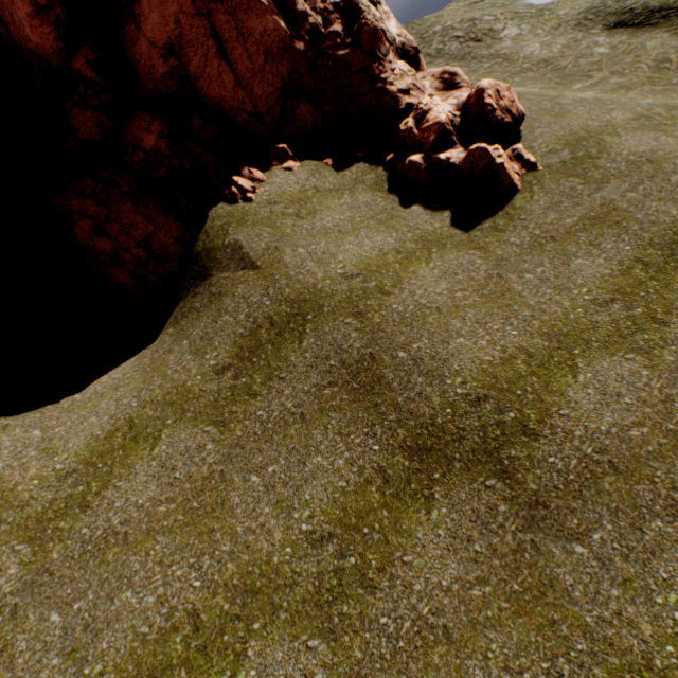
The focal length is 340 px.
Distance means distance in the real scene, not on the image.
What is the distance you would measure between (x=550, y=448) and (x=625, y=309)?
291 cm

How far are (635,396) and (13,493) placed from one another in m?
9.68

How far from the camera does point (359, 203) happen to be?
8430 millimetres

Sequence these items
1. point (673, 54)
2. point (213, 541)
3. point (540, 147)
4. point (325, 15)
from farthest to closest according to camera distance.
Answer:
point (673, 54)
point (325, 15)
point (540, 147)
point (213, 541)

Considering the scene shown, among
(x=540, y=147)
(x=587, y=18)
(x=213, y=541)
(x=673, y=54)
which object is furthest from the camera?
(x=587, y=18)

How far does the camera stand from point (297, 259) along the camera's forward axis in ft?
23.2

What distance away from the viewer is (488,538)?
4.45 meters

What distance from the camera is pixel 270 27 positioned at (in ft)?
27.6

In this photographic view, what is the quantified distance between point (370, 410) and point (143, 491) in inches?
146

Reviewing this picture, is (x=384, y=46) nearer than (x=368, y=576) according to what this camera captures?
No

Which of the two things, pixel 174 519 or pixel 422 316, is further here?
pixel 422 316

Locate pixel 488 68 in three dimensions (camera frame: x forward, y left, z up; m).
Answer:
(22.34, -9.88, 17.84)

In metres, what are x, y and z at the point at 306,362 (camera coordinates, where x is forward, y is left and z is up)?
(5.95, 0.57, -0.42)

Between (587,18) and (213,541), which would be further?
(587,18)

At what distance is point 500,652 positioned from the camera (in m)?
3.88

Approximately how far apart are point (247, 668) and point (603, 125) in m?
13.0

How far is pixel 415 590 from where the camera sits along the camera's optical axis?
13.9ft

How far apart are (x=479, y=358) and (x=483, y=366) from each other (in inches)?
5.5

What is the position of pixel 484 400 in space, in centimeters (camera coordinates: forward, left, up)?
(512, -220, -94)

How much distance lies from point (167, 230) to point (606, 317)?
9098 millimetres

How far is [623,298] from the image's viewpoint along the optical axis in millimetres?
5820

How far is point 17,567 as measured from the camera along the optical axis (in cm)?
480

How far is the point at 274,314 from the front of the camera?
21.1 feet
